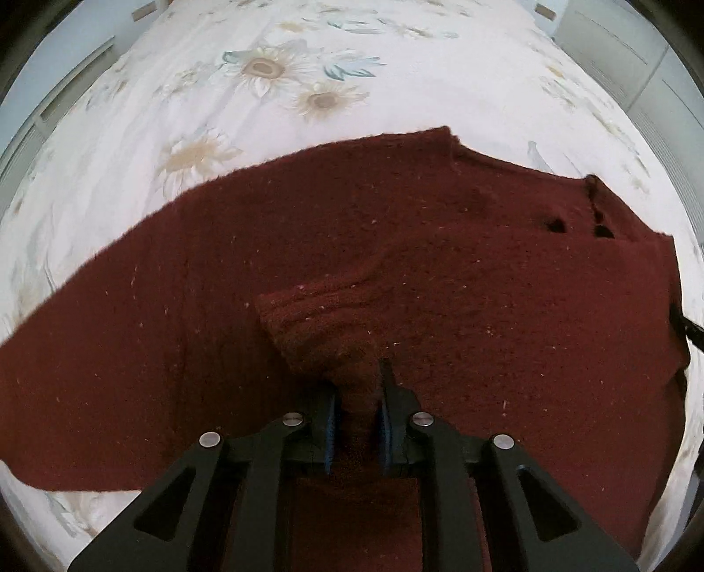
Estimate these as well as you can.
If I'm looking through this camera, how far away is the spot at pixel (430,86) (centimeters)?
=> around 20.2 centimeters
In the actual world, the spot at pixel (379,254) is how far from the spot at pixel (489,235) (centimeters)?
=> around 6.8 centimeters
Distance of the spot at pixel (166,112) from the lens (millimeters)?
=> around 185 millimeters
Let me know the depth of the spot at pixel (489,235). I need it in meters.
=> around 0.139 meters
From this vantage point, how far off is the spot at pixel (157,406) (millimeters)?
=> around 103 millimeters
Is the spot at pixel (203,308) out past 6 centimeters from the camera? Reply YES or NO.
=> YES
